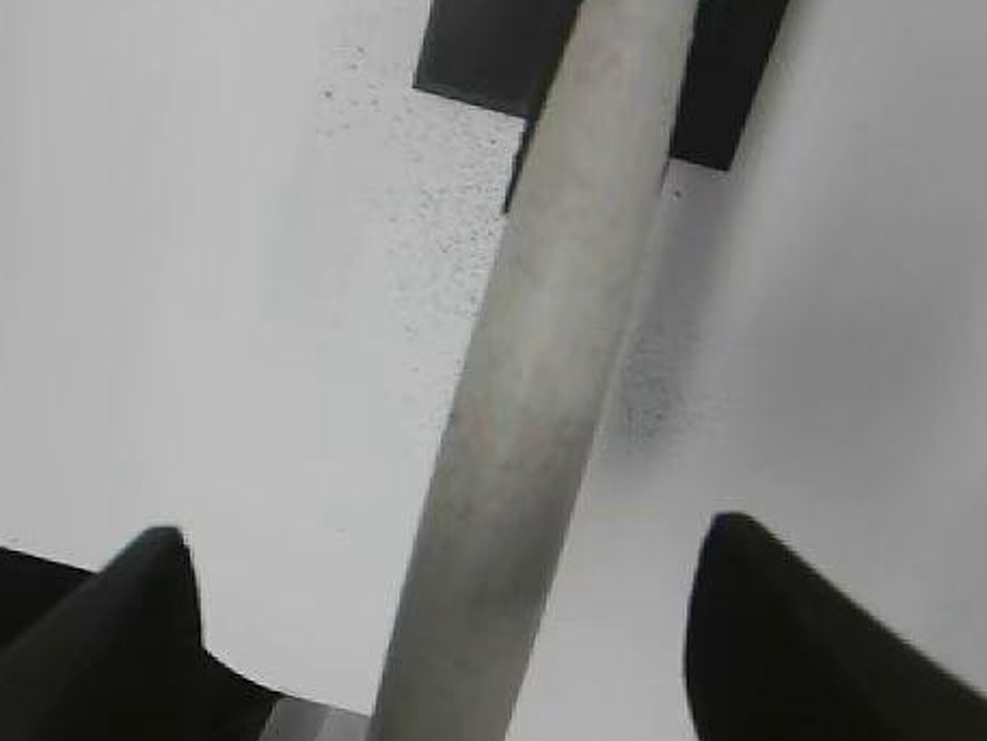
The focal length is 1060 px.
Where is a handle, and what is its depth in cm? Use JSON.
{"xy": [549, 364], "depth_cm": 12.3}
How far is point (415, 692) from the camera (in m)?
0.135
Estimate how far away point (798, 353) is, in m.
0.267
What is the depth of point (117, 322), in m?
0.284
